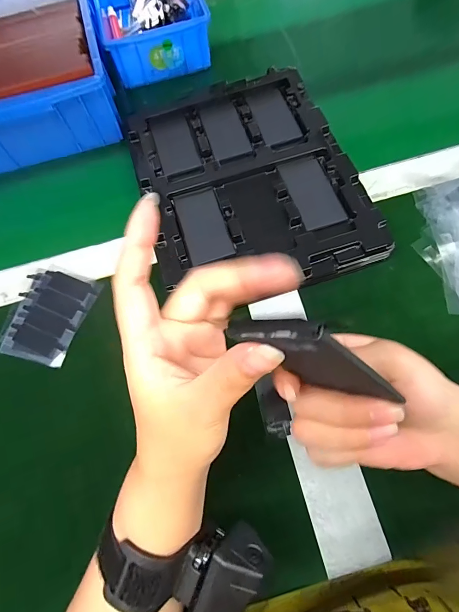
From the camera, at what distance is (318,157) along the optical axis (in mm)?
360

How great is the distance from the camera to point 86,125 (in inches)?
15.35

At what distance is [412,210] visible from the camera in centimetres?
35.7

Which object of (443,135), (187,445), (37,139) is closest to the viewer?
(187,445)

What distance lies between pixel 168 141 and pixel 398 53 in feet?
1.997

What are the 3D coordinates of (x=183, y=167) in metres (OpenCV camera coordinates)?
(-0.050, -0.153, 0.373)

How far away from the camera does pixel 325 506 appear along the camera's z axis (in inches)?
10.57

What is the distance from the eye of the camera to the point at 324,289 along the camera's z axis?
0.331 m

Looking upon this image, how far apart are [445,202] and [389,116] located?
1.843 feet

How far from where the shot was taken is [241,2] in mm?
698

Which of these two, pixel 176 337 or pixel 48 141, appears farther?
pixel 48 141

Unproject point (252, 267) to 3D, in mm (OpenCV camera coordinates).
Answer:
(11, -19, 166)

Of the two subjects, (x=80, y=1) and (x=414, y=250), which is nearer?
(x=414, y=250)

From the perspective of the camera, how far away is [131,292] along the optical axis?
0.553 ft

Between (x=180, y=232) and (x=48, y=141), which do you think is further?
(x=48, y=141)

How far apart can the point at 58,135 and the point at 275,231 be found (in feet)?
0.903

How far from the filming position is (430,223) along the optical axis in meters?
0.351

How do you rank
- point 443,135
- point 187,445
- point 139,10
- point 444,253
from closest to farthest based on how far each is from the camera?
point 187,445
point 444,253
point 139,10
point 443,135

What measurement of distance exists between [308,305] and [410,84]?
0.673 meters

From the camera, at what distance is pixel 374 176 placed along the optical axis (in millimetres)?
373

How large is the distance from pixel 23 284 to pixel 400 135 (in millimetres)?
848

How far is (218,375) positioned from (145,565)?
0.413 ft

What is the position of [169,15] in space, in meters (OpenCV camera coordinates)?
(-0.082, -0.397, 0.463)
